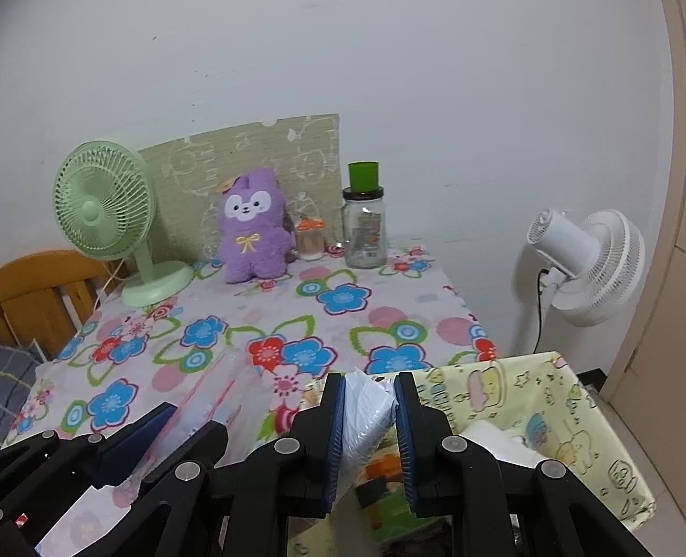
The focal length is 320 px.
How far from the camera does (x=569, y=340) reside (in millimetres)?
923

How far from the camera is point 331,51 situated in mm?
542

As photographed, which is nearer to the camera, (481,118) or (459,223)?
(481,118)

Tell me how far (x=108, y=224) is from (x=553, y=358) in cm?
62.4

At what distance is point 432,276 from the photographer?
0.552 meters

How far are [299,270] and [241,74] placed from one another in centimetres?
43.2

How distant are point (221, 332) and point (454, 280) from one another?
574 mm

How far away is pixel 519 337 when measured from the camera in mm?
892

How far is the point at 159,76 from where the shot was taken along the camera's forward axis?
0.522m

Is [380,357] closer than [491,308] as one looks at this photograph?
Yes

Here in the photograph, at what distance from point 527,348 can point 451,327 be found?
693 mm

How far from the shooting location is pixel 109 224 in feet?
1.434

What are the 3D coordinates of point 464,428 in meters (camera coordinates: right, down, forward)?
(0.097, 0.121, 0.229)

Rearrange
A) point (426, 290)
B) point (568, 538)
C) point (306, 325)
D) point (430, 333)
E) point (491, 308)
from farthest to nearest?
point (491, 308) > point (426, 290) > point (306, 325) > point (430, 333) > point (568, 538)

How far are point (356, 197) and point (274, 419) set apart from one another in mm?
379

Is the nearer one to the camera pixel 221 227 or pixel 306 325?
pixel 306 325

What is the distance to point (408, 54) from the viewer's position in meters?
0.548

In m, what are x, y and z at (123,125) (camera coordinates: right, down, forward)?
(-0.508, -0.358, 0.557)

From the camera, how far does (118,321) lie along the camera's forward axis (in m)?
0.504

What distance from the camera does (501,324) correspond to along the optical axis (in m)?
0.862

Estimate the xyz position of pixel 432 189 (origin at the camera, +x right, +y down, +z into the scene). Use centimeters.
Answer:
(19.6, -20.1, 68.6)

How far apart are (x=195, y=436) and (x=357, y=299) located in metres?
0.398

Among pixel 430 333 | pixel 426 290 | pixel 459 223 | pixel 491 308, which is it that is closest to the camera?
pixel 430 333
